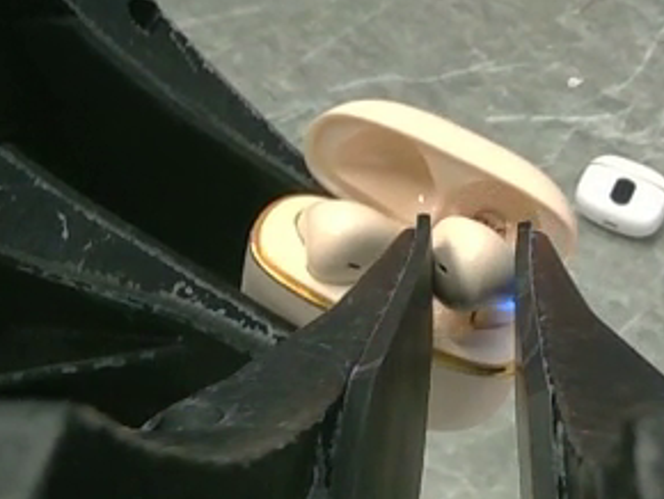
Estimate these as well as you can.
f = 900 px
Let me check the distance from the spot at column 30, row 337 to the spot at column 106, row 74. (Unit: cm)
~4.9 cm

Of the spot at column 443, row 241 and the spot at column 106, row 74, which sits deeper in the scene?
the spot at column 106, row 74

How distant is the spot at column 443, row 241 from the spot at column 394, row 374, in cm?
~5.5 cm

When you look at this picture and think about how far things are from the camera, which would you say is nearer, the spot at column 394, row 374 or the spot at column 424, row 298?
the spot at column 394, row 374

